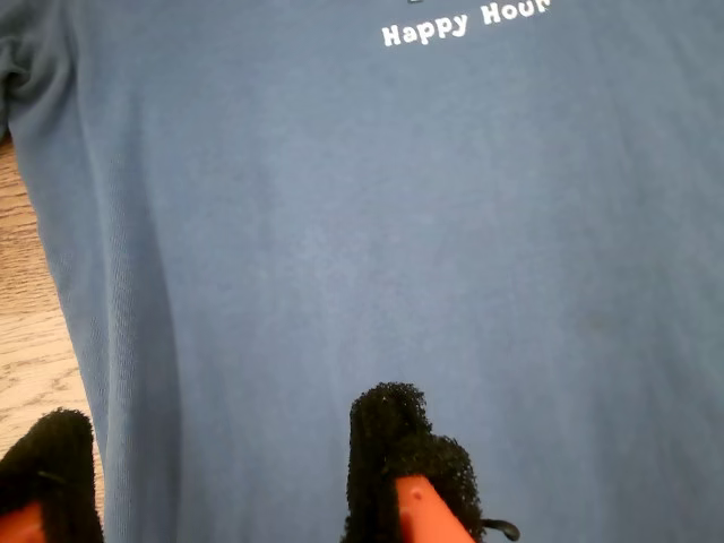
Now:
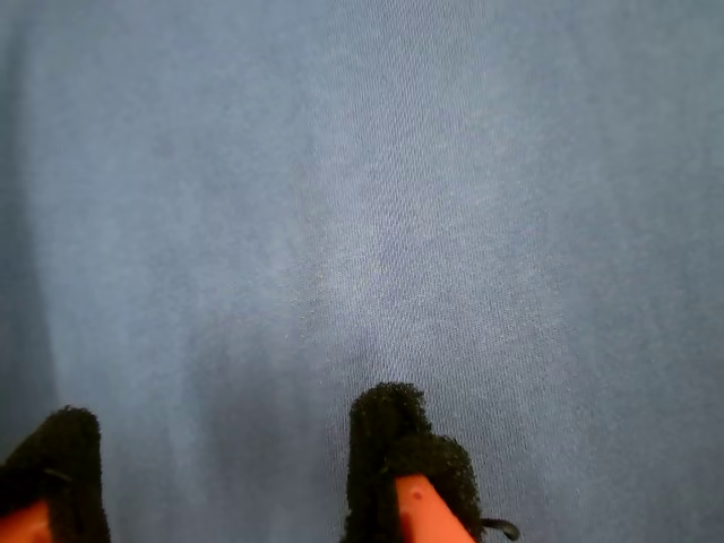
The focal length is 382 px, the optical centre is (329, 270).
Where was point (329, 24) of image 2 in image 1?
[349, 106]
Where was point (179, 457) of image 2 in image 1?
[249, 359]
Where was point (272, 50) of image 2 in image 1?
[312, 118]
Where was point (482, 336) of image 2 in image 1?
[425, 297]
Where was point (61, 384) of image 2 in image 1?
[176, 315]
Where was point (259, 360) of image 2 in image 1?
[298, 306]
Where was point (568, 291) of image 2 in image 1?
[472, 275]
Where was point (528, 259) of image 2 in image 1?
[453, 256]
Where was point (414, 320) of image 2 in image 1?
[388, 287]
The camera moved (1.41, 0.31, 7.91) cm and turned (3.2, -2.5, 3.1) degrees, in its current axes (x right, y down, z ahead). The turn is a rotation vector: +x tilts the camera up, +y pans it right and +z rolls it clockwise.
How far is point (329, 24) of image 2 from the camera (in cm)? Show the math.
Same point in image 1: (349, 106)
Lens distortion: small
Corrected for the turn = (349, 106) rotated by (-3.2, 2.5, -3.1) degrees = (357, 129)
Shift in y = 129 - 24 = 105 px
Pixels from centre = 129 - 270 = -141 px
Depth = (focal length * move down - pixels from centre * move ahead) / shift = (382 * 0.31 - (-141) * 7.91) / 105 = (118.42 - (-1115.31)) / 105 = 1233.73 / 105 = 11.7 cm
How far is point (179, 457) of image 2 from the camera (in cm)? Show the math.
Same point in image 1: (249, 359)
Lens distortion: small
Corrected for the turn = (249, 359) rotated by (-3.2, 2.5, -3.1) degrees = (271, 385)
Shift in x = 271 - 179 = 92 px
Pixels from centre = 271 - 329 = -58 px
Depth = (focal length * move right - pixels from centre * move ahead) / shift = (382 * 1.41 - (-58) * 7.91) / 92 = (538.62 - (-458.78)) / 92 = 997.4 / 92 = 10.8 cm
